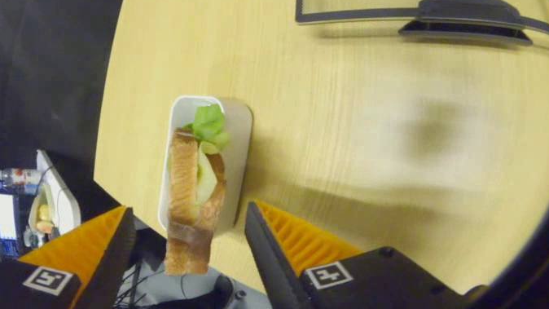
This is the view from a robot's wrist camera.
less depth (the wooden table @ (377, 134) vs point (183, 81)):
The wooden table @ (377, 134).
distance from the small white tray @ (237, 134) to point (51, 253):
193 mm.
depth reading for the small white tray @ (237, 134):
242 mm.
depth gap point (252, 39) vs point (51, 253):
197 mm.
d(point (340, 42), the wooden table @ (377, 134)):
104 mm.
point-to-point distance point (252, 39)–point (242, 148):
141 mm.
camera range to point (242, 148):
256 mm.
